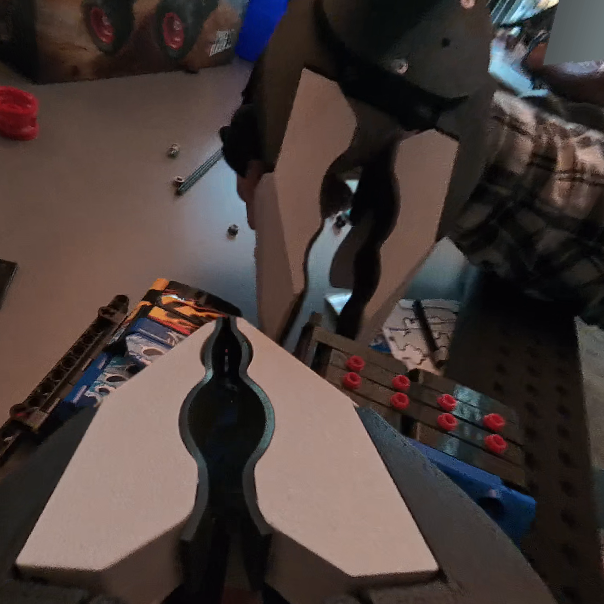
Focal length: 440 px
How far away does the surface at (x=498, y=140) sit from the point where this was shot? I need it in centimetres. 30.9 centimetres.
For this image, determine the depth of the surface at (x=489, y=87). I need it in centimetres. 20.6 centimetres.
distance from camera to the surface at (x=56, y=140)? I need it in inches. 12.2 inches.
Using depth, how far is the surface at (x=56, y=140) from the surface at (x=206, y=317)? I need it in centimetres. 23.1 centimetres.
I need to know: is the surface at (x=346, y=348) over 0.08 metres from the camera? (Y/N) Y.
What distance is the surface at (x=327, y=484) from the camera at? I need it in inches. 3.0 inches.
